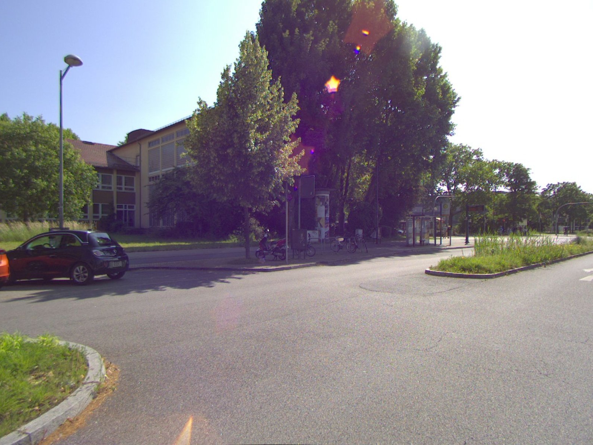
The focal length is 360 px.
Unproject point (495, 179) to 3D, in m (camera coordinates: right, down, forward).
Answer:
(39.77, -8.35, 75.68)

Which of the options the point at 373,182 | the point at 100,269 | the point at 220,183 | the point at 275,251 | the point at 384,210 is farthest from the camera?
the point at 384,210

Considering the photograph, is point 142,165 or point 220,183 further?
point 142,165

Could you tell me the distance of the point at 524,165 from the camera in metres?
78.2

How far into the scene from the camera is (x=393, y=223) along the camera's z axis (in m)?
42.3

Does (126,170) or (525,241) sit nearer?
(525,241)

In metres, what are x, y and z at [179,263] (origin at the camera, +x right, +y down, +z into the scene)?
(-4.56, 1.52, 13.96)

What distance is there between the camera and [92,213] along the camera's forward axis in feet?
156

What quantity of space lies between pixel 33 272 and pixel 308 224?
24.6 m

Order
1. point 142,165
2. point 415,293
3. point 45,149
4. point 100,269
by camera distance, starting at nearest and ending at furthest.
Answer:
1. point 415,293
2. point 100,269
3. point 45,149
4. point 142,165

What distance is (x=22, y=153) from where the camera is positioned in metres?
24.0

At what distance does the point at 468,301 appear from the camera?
7.11 meters

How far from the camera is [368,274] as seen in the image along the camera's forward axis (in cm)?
1063

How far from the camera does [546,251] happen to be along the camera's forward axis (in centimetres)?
1537

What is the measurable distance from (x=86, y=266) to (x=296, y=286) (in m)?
5.56

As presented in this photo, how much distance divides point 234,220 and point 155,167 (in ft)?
66.9

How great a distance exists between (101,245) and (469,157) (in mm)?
84112

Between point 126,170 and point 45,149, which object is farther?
point 126,170

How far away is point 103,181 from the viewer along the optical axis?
46.7m

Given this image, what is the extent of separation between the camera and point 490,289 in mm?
8586

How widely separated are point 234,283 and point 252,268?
3712 mm

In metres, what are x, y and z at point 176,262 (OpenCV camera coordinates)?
(-4.81, 1.53, 14.41)

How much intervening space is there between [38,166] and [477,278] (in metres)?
27.9
